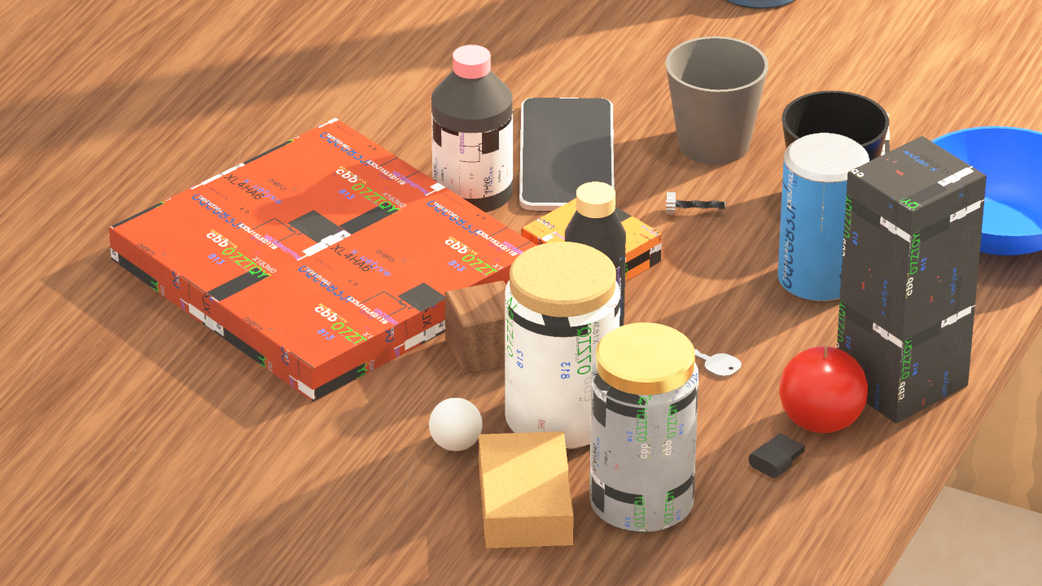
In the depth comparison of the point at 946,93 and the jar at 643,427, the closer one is the jar at 643,427.
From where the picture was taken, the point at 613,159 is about 314cm away.
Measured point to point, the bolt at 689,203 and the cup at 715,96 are 9cm apart.
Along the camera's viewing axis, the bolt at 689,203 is 308cm out.
